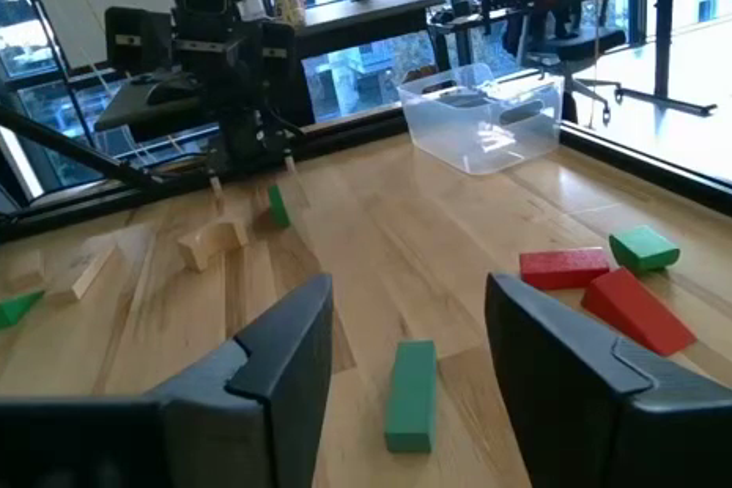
Let me know whether the green block at pixel column 411, row 395 exceeds 6.2cm in width.
Options: Yes | No
No
What is the distance between the green block at pixel column 411, row 395 and the red block at pixel column 617, row 299, measured point to point?
Options: 14.8cm | 8.0cm
14.8cm
